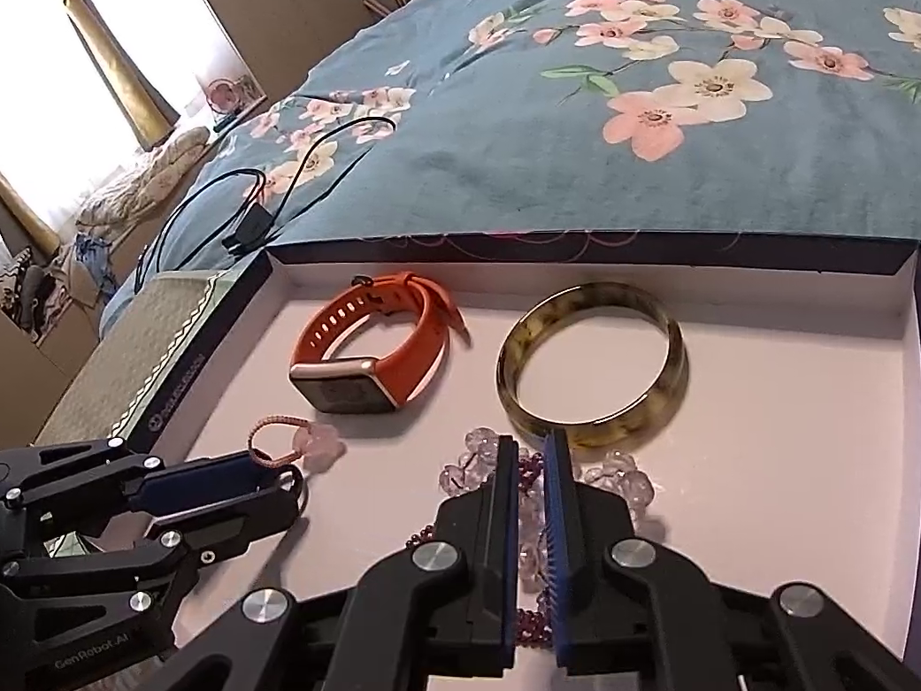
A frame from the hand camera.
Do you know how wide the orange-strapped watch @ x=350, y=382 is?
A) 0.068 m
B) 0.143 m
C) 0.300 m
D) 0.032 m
A
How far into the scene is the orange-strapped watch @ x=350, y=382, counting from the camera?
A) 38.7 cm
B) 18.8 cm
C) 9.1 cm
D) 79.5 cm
B
